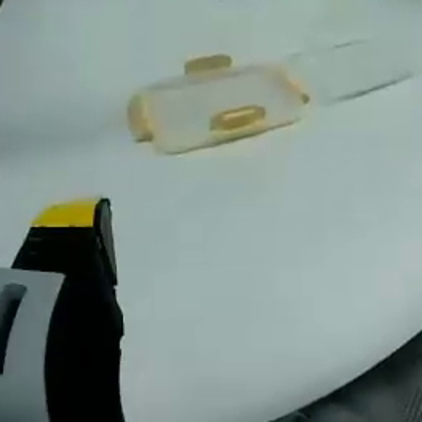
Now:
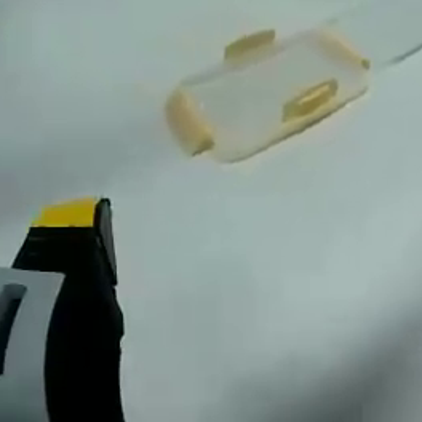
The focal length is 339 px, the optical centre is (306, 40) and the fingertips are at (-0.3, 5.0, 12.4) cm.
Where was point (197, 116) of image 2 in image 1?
[145, 114]
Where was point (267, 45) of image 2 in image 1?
[225, 68]
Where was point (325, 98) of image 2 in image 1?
[251, 119]
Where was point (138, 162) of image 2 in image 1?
[95, 139]
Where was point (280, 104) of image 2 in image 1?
[209, 116]
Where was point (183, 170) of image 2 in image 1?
[125, 151]
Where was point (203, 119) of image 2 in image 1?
[148, 117]
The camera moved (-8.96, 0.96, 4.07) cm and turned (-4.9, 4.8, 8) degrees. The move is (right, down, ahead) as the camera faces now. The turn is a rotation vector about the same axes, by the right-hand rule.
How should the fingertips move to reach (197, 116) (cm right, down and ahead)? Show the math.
Same point in image 1: (145, 114)
Lens distortion: too large to triangulate
Estimated depth ≈ 27.4 cm
Right of the camera ≈ -9.4 cm
Down from the camera ≈ 6.5 cm
Offset = (right, down, depth) - fingertips = (-9.4, 6.5, 27.4) - (-0.3, 5.0, 12.4) = (-9.1, 1.5, 15.0) cm
If I closed now, would that point be between the fingertips? no
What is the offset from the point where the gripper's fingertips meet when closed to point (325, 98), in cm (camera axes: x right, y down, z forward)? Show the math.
Same point in image 1: (251, 119)
Lens distortion: small
Without the rotation = (251, 119) rotated by (4.9, -4.8, -8) degrees = (232, 99)
Parallax in x = 232 - 325 = -93 px
Pixels from centre = 232 - 306 = -74 px
Depth = (focal length · move right - pixels from centre · move ahead) / parallax = (339 · (-8.96) - (-74) · 4.07) / (-93) = (-3037.44 - (-301.18)) / (-93) = -2736.26 / (-93) = 29.4 cm
Right of the camera = (x - centre x) · depth / focal length = (325 - 306) · 29.4 / 339 = 1.6 cm
Down from the camera = (y - centre y) · depth / focal length = (98 - 40) · 29.4 / 339 = 5.0 cm
Offset = (right, down, depth) - fingertips = (1.6, 5.0, 29.4) - (-0.3, 5.0, 12.4) = (1.9, 0.0, 17.0) cm
If I closed now, would that point be between the fingertips? no
